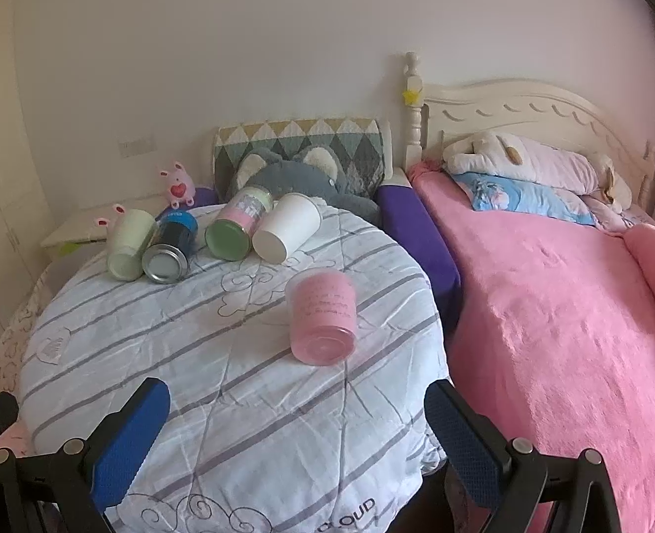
Which is nearer to the camera, would you say: the striped round table cover near 222,377 or the spot at pixel 533,273?
A) the striped round table cover near 222,377
B) the spot at pixel 533,273
-> A
Along the viewing direction, how far away is the pink cup near 323,314?
A) 4 inches
B) 10 inches
C) 6 inches
-> B
How distant is the spot at pixel 206,401 from the pink cup near 323,314?
A) 5 inches
B) 8 inches
C) 22 inches
D) 13 inches
-> A
Camera-to-spot at pixel 51,374 range?
A) 4 inches
B) 6 inches
C) 9 inches
-> C
in the picture how much farther away the spot at pixel 369,113 is than the spot at pixel 303,424
A) 10 inches
B) 39 inches
C) 19 inches
D) 77 inches
-> B
